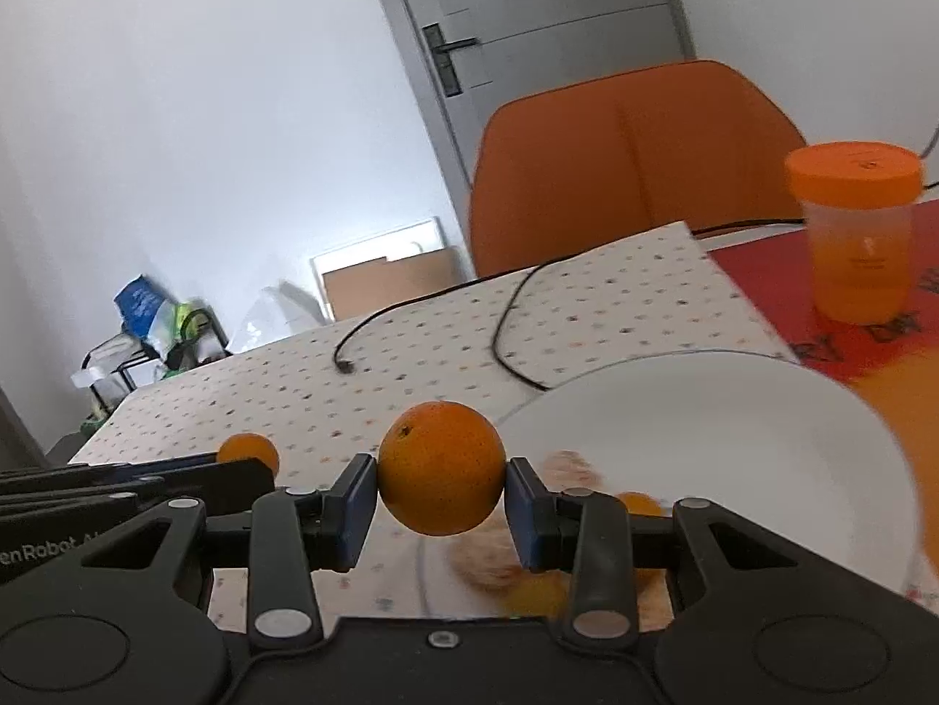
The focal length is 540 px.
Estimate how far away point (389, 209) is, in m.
1.69
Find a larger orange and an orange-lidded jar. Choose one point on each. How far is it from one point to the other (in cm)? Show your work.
Larger orange: at (442, 455), depth ≈ 12.4 cm
Orange-lidded jar: at (857, 193), depth ≈ 23.5 cm
Difference across the image ≈ 26.0 cm
Depth difference = 23.5 − 12.4 = 11.1 cm
Distance = √(difference across the image² + depth difference²) = √(26.0² + 11.1²) = 28.3 cm
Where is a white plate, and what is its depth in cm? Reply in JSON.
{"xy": [761, 436], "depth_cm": 22.0}
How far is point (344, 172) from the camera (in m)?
1.64
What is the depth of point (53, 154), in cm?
164.4
